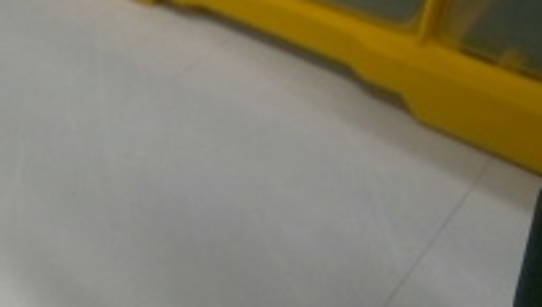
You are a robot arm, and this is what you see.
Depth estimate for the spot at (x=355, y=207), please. 0.196 metres
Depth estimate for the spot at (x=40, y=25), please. 0.265 metres
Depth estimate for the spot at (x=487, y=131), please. 0.211 metres
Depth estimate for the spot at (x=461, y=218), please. 0.195 metres
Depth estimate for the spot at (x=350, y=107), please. 0.233 metres
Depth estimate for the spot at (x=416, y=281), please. 0.176 metres
